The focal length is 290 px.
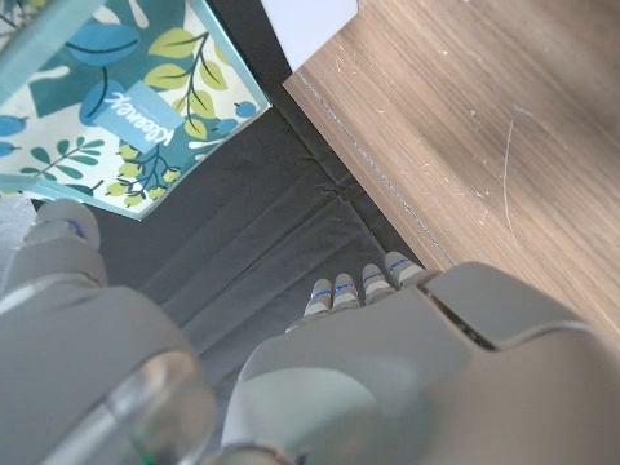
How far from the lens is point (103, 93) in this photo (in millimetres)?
150

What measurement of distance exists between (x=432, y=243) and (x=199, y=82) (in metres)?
0.389

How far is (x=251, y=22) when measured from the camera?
0.531 feet

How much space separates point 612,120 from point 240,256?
756 millimetres

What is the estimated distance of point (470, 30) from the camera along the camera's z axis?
126mm

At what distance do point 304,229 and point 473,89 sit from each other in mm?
618

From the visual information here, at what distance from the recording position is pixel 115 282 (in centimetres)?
87.2

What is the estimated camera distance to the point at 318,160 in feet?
2.533

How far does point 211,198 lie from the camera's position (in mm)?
834

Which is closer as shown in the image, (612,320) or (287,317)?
(612,320)

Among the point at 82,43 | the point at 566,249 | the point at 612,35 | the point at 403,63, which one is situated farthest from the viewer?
the point at 403,63

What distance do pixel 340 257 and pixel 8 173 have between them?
0.618m

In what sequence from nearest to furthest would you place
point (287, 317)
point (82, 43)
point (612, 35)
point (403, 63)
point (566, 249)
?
1. point (612, 35)
2. point (82, 43)
3. point (566, 249)
4. point (403, 63)
5. point (287, 317)

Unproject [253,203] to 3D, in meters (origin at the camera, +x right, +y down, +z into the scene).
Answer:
(-0.149, -0.072, 0.800)

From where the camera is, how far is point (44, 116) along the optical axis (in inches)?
5.52

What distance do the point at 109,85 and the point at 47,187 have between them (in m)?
0.071

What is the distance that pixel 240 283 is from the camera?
0.777m

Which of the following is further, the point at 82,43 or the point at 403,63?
the point at 403,63

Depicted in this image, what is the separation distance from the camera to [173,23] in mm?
142

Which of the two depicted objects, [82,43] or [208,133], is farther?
[208,133]

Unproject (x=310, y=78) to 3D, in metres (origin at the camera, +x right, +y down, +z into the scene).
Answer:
(0.003, -0.224, 0.464)

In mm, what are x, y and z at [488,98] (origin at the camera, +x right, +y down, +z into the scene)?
(91, -62, 142)

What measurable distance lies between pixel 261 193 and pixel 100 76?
659 millimetres
